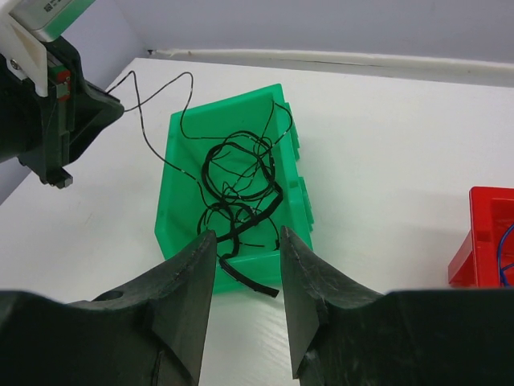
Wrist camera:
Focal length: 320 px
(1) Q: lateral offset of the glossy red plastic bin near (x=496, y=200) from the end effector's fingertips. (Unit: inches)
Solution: right by 5.9 inches
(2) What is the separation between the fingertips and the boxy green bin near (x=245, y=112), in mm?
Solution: 200 millimeters
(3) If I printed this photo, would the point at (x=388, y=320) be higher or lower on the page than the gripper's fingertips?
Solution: lower
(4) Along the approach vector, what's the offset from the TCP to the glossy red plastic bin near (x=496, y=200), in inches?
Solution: 1.5 inches
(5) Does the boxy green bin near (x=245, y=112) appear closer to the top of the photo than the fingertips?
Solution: yes
